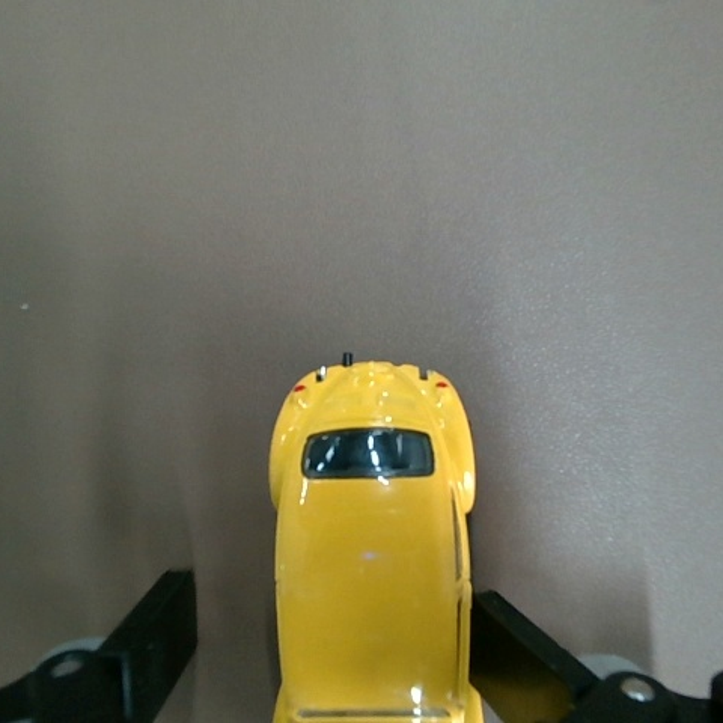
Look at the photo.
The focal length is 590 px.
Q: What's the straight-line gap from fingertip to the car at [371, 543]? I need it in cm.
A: 6.0 centimeters
